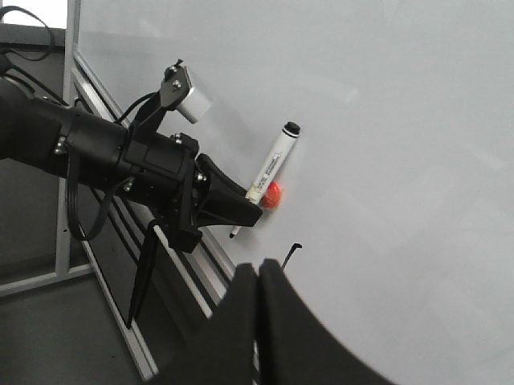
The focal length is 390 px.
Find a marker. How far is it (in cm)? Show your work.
Pixel: (290, 134)
Endpoints: (250, 201), (295, 123)
Span in pixels = sqrt((295 - 250)**2 + (201 - 123)**2) = 90 px
Real span ~ 8.7 cm
Depth = focal length * real span / span in pixels = 390 * 8.7 / 90 = 37.7 cm
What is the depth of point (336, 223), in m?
0.34
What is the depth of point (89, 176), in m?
0.31
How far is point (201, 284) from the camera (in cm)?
55.0
